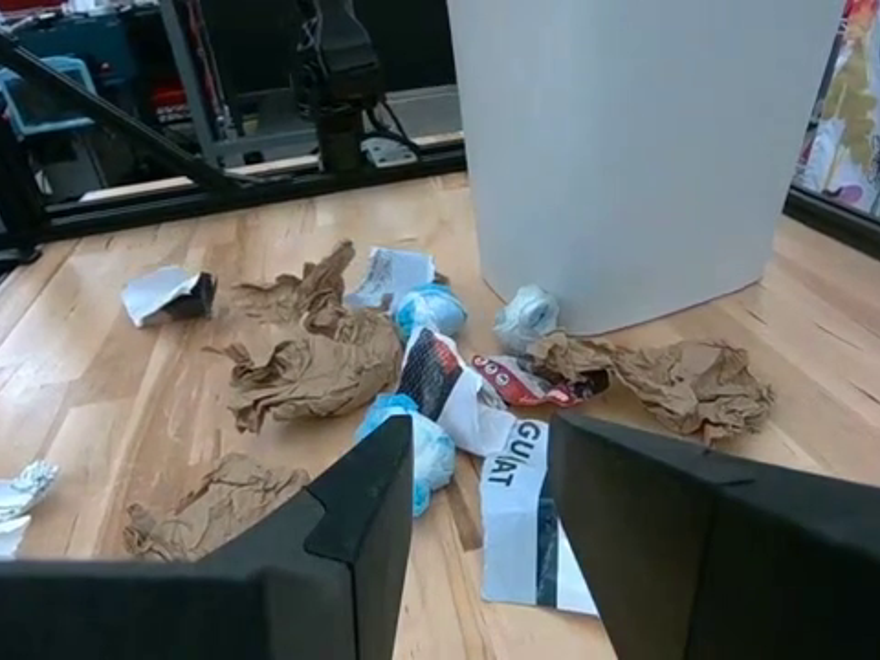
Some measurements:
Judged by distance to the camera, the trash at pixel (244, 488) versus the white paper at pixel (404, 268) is closer.
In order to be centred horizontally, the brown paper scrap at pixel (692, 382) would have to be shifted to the left.
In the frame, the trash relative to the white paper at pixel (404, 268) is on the left.
